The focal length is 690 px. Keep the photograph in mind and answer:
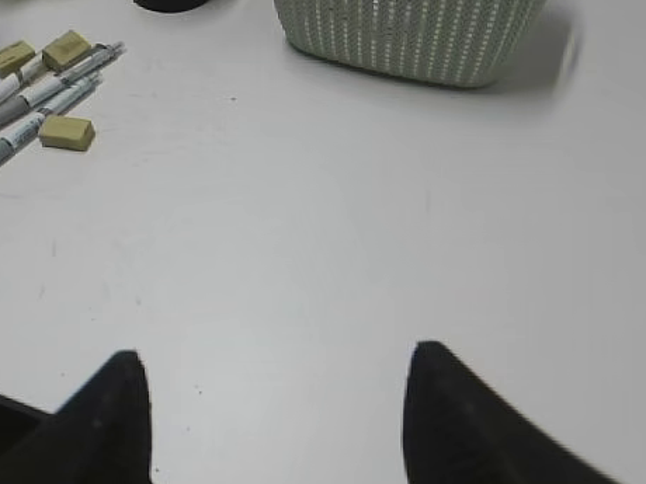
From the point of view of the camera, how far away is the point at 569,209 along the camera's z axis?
0.45 m

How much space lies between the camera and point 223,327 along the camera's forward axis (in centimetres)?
39.3

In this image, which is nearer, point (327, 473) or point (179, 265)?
point (327, 473)

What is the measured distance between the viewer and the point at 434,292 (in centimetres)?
40.8

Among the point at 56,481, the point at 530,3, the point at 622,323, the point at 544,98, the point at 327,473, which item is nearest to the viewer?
the point at 56,481

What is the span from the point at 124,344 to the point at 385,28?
278mm

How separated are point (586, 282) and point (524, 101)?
0.524 ft

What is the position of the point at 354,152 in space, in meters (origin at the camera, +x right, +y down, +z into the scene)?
(0.022, -0.062, 0.480)

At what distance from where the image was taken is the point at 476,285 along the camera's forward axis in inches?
16.22

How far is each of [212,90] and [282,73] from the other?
0.183ft

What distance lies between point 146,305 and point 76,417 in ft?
1.05

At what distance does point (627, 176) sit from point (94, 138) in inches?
14.35

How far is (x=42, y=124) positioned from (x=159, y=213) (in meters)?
0.12

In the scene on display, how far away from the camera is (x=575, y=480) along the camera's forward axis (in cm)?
8.0

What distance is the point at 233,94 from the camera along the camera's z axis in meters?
0.52

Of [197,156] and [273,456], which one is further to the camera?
[197,156]

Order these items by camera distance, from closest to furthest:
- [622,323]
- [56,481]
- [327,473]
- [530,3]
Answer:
[56,481], [327,473], [622,323], [530,3]

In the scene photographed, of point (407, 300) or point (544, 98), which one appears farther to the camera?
point (544, 98)

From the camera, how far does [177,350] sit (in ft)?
1.26

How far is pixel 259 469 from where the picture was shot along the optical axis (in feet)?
1.12

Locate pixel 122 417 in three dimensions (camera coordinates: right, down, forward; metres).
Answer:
(-0.029, 0.025, 0.098)

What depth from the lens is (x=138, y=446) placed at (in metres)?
0.11

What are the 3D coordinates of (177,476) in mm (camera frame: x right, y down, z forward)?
(-73, 117, 341)
